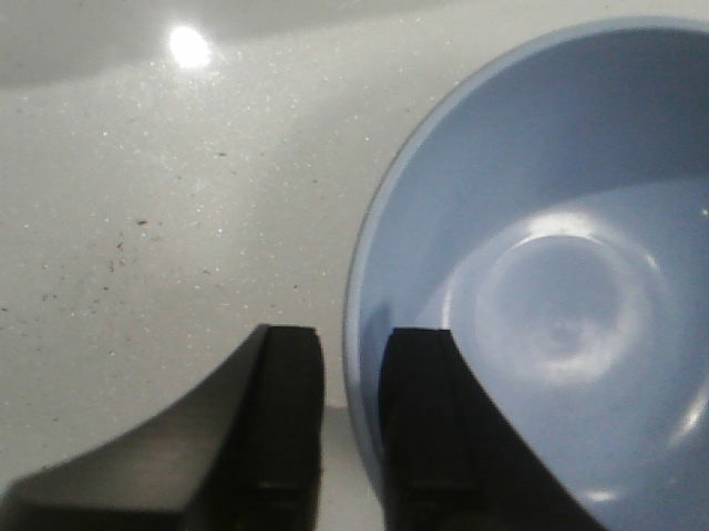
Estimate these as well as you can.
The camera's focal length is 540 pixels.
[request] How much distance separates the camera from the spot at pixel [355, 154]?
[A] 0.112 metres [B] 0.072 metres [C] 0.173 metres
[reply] [C] 0.173 metres
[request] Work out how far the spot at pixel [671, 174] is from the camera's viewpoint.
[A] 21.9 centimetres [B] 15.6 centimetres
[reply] [B] 15.6 centimetres
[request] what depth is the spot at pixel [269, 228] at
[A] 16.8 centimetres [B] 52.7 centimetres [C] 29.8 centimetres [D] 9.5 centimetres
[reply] [A] 16.8 centimetres
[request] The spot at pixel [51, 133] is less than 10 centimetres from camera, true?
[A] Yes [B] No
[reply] [B] No
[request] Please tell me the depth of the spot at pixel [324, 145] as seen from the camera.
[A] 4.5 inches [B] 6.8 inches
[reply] [B] 6.8 inches
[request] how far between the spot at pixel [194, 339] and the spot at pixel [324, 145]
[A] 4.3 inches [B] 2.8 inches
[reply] [B] 2.8 inches
